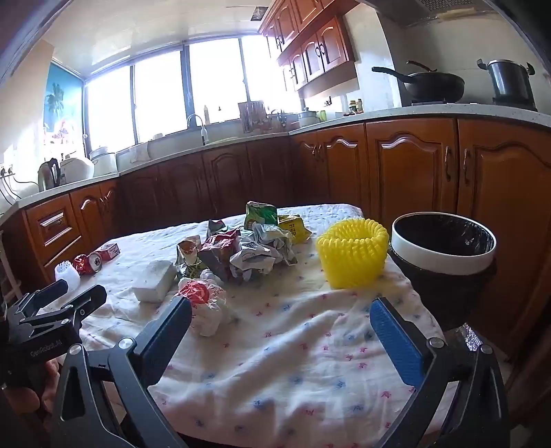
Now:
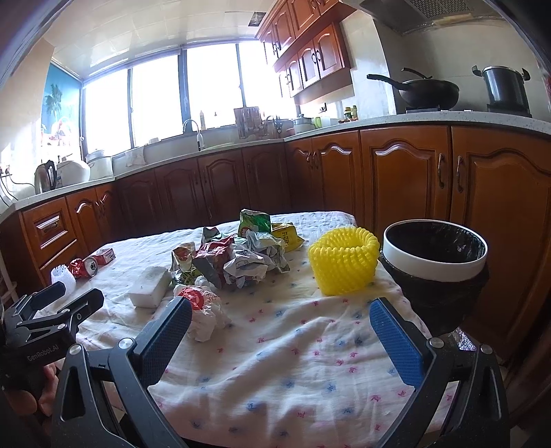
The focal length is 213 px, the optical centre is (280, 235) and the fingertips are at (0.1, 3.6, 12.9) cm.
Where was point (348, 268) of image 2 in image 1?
[357, 260]
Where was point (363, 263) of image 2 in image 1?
[372, 255]
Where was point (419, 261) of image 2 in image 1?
[428, 253]
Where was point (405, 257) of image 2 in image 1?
[414, 250]
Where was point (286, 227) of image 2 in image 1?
[293, 219]
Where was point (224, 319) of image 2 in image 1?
[230, 313]
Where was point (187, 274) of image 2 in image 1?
[192, 267]
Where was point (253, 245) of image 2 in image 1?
[260, 238]
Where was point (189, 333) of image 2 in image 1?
[194, 328]
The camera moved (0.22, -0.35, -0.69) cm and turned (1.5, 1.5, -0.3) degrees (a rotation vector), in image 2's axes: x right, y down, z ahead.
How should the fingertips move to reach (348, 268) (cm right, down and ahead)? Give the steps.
In image 1: (357, 260)
Lens distortion: small
Corrected for the turn = (357, 260) rotated by (-1.5, -1.5, 0.3) degrees = (351, 266)
Disparity in x = 351 - 348 = 3 px, too small to triangulate
Depth ~ 23.4 cm
Right of the camera ~ 7.8 cm
Down from the camera ~ 3.8 cm
From the fingertips = (right, down, depth) - fingertips = (7.8, 3.8, 23.4) - (0.1, 3.6, 12.9) = (7.7, 0.2, 10.5) cm
Between the fingers? no
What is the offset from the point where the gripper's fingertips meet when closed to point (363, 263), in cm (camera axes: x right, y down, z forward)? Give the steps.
In image 1: (372, 255)
Lens distortion: small
Corrected for the turn = (372, 255) rotated by (-1.5, -1.5, 0.3) degrees = (366, 261)
Disparity in x = 366 - 363 = 3 px, too small to triangulate
Depth ~ 23.4 cm
Right of the camera ~ 9.7 cm
Down from the camera ~ 3.2 cm
From the fingertips = (right, down, depth) - fingertips = (9.7, 3.2, 23.4) - (0.1, 3.6, 12.9) = (9.6, -0.4, 10.5) cm
Between the fingers? no
